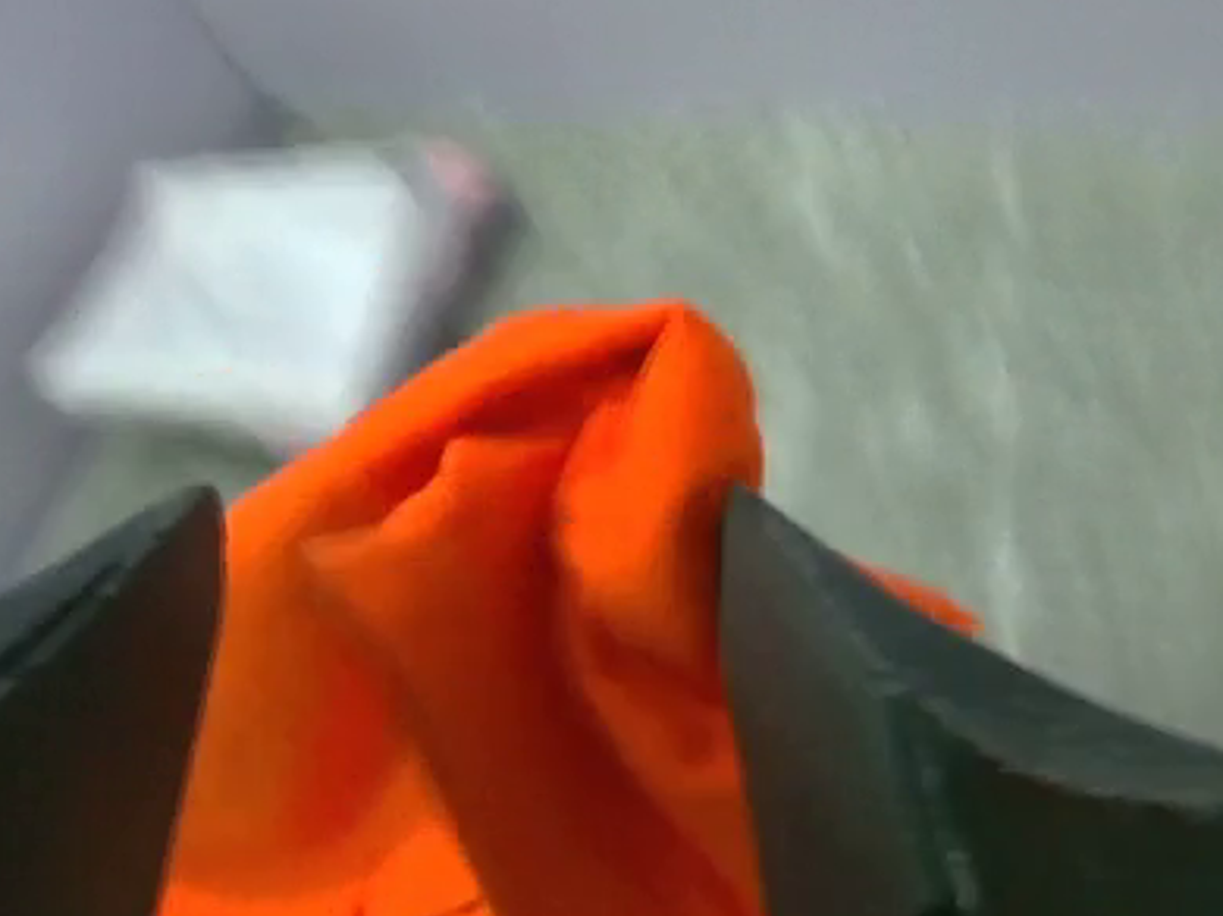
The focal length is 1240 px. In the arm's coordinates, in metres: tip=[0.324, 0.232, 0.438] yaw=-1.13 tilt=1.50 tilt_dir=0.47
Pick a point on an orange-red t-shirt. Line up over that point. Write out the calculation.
Orange-red t-shirt: at (531, 657)
Where the gripper would land: (463, 521)
Error right in the picture ~ 0.002 m
Error up in the picture ~ -0.011 m
Picture right, in the arm's axes = (cos(yaw), sin(yaw)) = (cos(-1.13), sin(-1.13)) = (0.427, -0.904)
Picture up, in the arm's axes = (-sin(yaw), cos(yaw)) = (0.904, 0.427)
Move = error right * picture right + error up * picture up = 0.002 * (0.427, -0.904) + (-0.011) * (0.904, 0.427) = (-0.009, -0.007) m
Goal = tip + move = (0.324, 0.232) + (-0.009, -0.007) = (0.315, 0.225) m
Length of the move = sqrt((-0.009)**2 + (-0.007)**2) = 0.011 m
Lined up to begin with (within 0.02 m)? 0.011 < 0.02, so yes
